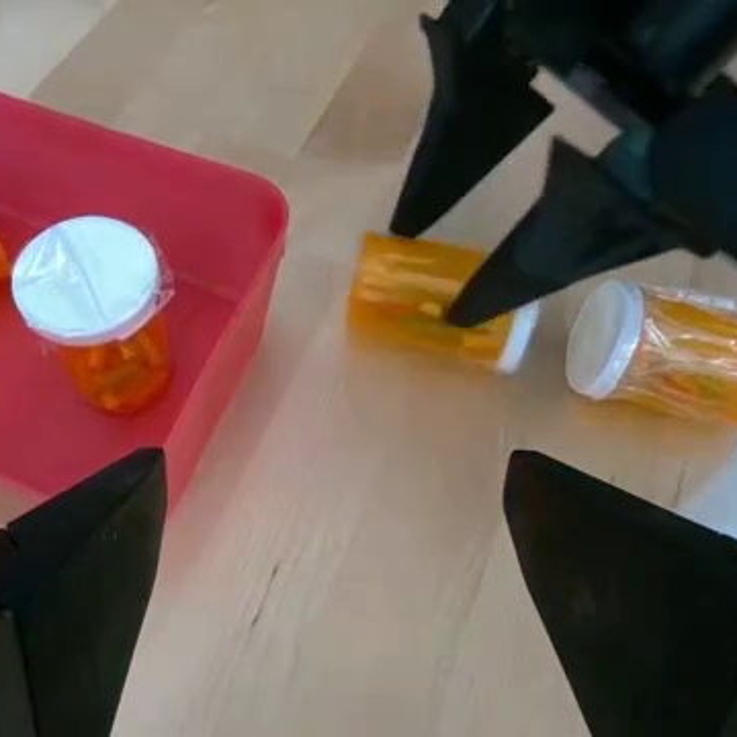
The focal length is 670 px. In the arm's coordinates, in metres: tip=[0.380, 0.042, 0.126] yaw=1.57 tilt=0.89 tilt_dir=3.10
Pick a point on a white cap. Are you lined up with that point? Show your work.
White cap: pixel (89, 275)
Spot straight below the gripper: (285, 634)
Gap right in the picture ≈ -0.065 m
Gap up in the picture ≈ 0.092 m
Picture right, in the arm's axes = (cos(yaw), sin(yaw)) = (cos(1.57), sin(1.57)) = (0.001, 1.000)
Picture up, in the arm's axes = (-sin(yaw), cos(yaw)) = (-1.000, 0.001)
Move = gap right · picture right + gap up · picture up = -0.065 · (0.001, 1.000) + 0.092 · (-1.000, 0.001) = (-0.092, -0.065) m
New position = tip + move = (0.380, 0.042) + (-0.092, -0.065) = (0.288, -0.023) m
Length of the move = √((-0.092)² + (-0.065)²) = 0.113 m
Lined up (within 0.02 m)? 0.113 ≥ 0.02, so no
